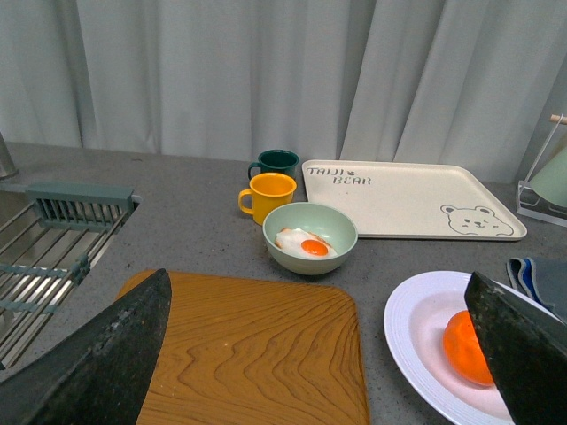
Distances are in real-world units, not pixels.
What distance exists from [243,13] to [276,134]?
237 mm

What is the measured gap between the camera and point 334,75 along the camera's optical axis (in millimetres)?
680

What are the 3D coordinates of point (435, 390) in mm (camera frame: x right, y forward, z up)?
(146, 336, -165)

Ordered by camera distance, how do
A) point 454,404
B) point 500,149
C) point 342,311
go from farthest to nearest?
point 500,149, point 342,311, point 454,404

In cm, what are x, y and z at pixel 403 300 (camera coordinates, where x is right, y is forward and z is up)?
(14.7, 42.9, -10.0)

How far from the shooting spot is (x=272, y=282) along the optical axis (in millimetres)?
465

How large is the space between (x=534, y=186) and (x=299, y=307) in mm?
528

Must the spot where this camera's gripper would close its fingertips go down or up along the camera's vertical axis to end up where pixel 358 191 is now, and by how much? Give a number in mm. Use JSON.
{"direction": "up", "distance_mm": 71}

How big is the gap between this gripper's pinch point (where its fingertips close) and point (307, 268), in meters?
0.358

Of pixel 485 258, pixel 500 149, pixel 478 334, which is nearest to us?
pixel 478 334

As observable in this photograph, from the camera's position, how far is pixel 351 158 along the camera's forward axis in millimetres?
785

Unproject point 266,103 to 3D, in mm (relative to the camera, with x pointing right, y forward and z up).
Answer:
(-35, 734, 239)

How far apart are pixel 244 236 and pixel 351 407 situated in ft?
0.995

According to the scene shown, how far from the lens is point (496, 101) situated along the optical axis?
689mm

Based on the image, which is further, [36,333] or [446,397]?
[36,333]

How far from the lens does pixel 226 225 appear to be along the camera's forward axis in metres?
0.590

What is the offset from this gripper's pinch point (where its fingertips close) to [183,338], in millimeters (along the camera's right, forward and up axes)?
(-119, 285, -114)

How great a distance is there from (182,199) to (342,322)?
38.4 cm

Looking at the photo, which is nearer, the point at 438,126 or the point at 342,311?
the point at 342,311

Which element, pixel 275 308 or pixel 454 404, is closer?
pixel 454 404

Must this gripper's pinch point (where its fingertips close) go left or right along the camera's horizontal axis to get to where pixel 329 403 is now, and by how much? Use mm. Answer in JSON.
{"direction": "right", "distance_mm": 34}

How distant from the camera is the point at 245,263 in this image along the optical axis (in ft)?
1.683

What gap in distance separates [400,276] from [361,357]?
16.7 cm

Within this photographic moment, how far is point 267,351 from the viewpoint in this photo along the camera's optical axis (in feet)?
1.243

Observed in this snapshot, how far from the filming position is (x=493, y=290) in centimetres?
8.8

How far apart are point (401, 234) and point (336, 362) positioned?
11.13 inches

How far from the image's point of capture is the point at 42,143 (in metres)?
0.823
